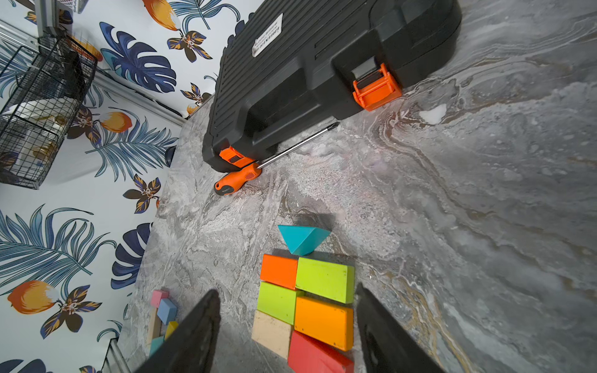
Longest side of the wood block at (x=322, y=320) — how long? Around 5.8 cm
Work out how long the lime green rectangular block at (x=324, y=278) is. Around 6.1 cm
